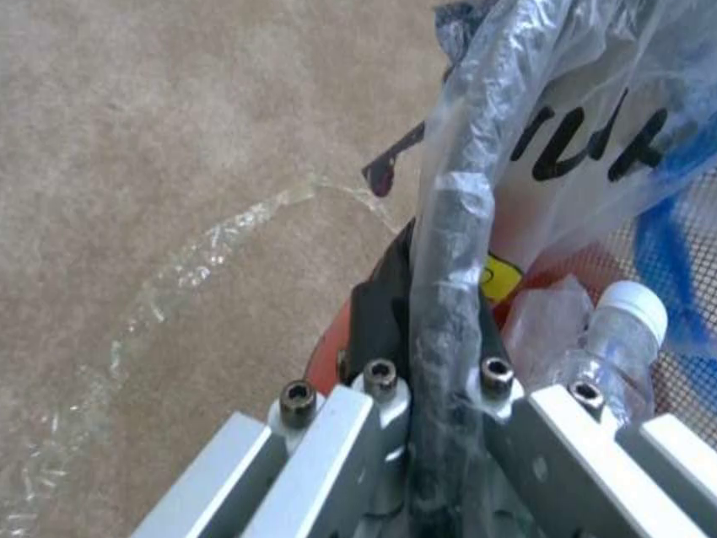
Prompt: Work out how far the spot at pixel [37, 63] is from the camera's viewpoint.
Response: roughly 20.4 in

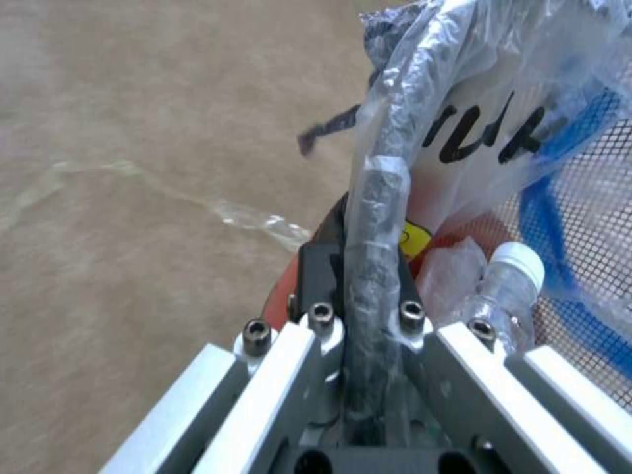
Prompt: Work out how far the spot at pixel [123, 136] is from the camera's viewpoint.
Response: roughly 23.3 in

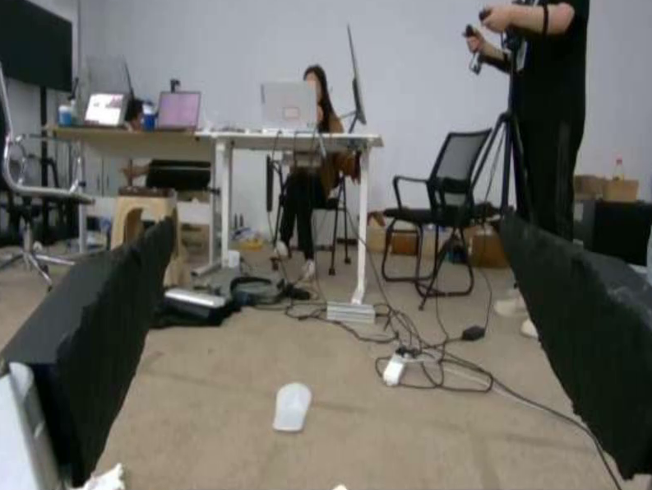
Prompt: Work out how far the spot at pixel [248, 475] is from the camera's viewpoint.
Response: roughly 36.7 in

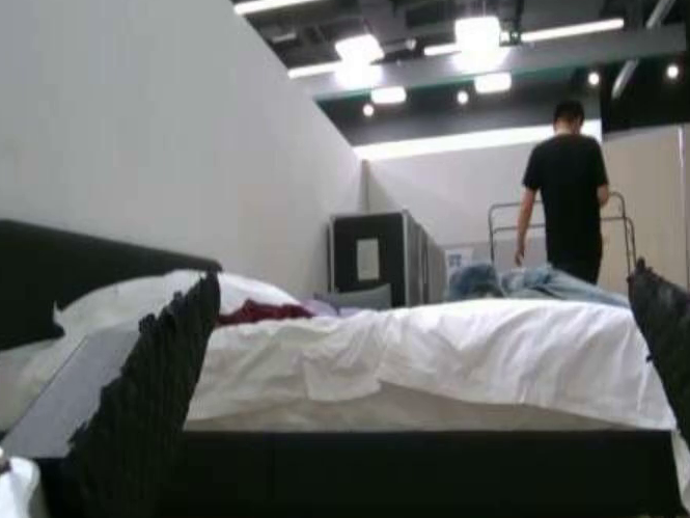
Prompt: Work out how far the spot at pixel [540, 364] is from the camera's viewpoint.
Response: roughly 44.7 in

